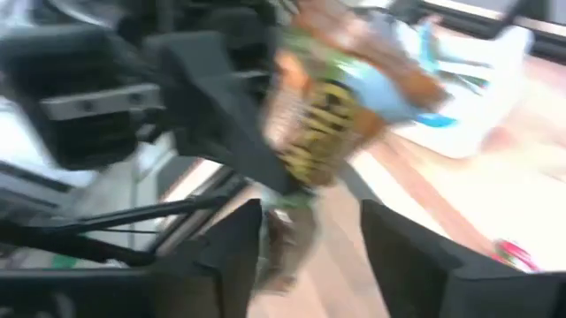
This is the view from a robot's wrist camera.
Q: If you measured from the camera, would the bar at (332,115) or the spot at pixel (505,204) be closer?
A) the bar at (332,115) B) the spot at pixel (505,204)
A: A
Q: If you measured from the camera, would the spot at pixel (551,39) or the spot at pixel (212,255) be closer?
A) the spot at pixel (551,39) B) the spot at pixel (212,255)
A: B
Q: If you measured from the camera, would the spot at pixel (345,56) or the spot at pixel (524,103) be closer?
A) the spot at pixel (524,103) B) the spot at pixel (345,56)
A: B
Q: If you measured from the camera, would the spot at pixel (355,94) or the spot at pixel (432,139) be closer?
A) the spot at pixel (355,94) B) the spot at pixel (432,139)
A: A
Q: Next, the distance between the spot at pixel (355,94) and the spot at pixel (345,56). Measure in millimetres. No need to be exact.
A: 12 millimeters.
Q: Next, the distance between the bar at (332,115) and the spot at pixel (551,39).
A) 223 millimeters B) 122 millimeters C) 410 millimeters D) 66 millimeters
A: C
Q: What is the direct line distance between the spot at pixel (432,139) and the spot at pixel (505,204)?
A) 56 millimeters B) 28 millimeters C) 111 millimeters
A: C
